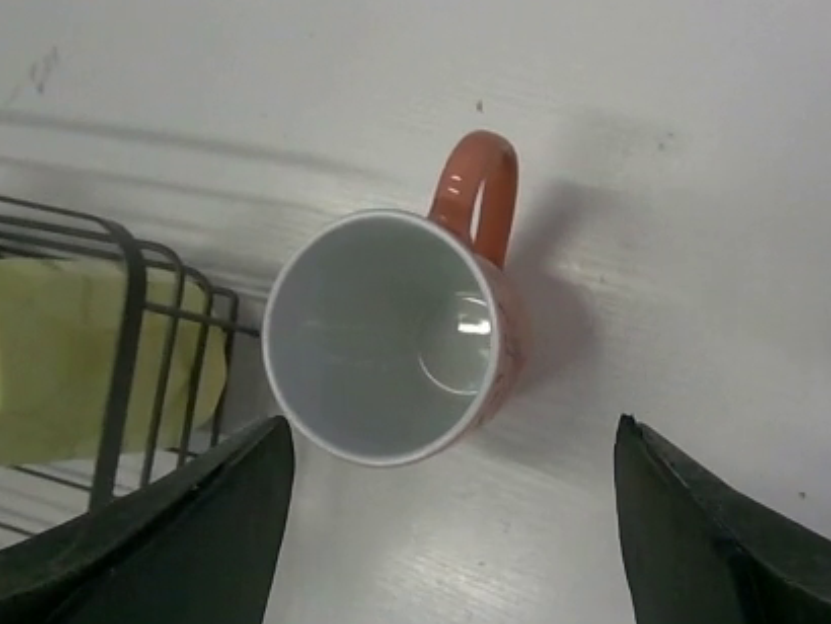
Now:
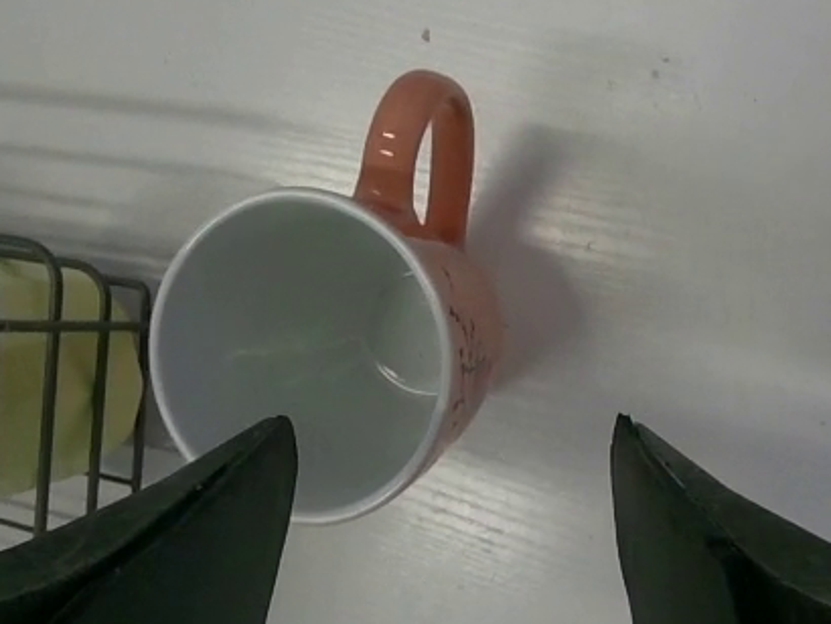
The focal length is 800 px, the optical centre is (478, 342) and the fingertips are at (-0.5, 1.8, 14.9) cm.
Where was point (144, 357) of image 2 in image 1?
[234, 346]
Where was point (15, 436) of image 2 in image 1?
[138, 400]
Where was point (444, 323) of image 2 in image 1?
[496, 320]
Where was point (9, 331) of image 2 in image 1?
[150, 310]
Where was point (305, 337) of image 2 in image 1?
[375, 333]
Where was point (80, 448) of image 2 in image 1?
[176, 420]
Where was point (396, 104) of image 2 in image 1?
[464, 153]
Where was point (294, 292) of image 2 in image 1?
[372, 296]
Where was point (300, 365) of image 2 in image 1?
[369, 355]
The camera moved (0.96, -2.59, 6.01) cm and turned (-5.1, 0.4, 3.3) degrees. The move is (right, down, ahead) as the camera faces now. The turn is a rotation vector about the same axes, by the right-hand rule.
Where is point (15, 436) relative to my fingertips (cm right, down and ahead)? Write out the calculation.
In image 1: (138, 400)
Lens distortion: small
With the camera's turn undone = (138, 400) rotated by (5.1, -0.4, -3.3) degrees = (134, 348)
Parallax in x = 134 − 15 = 119 px
Pixels from centre = 134 − 478 = -344 px
Depth = (focal length × move right − pixels from centre × move ahead) / parallax = (800 × 0.96 − (-344) × 6.01) / 119 = (768 − (-2067.44)) / 119 = 2835.44 / 119 = 23.8 cm
Right of the camera ≈ -13.9 cm
Down from the camera ≈ 2.8 cm
Offset = (right, down, depth) − fingertips = (-13.9, 2.8, 23.8) − (-0.5, 1.8, 14.9) = (-13.4, 1.0, 8.9) cm
Would closing now pinch that exact spot? no
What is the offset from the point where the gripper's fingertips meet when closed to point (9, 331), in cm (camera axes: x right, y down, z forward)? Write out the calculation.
In image 1: (150, 310)
Lens distortion: small
With the camera's turn undone = (150, 310) rotated by (5.1, -0.4, -3.3) degrees = (138, 257)
Parallax in x = 138 − 9 = 129 px
Pixels from centre = 138 − 478 = -340 px
Depth = (focal length × move right − pixels from centre × move ahead) / parallax = (800 × 0.96 − (-340) × 6.01) / 129 = (768 − (-2043.4)) / 129 = 2811.4 / 129 = 21.8 cm
Right of the camera = (x − centre x) × depth / focal length = (9 − 478) × 21.8 / 800 = -12.8 cm
Down from the camera = (y − centre y) × depth / focal length = (331 − 342) × 21.8 / 800 = -0.3 cm
Offset = (right, down, depth) − fingertips = (-12.8, -0.3, 21.8) − (-0.5, 1.8, 14.9) = (-12.3, -2.1, 6.9) cm
Would closing now pinch that exact spot? no
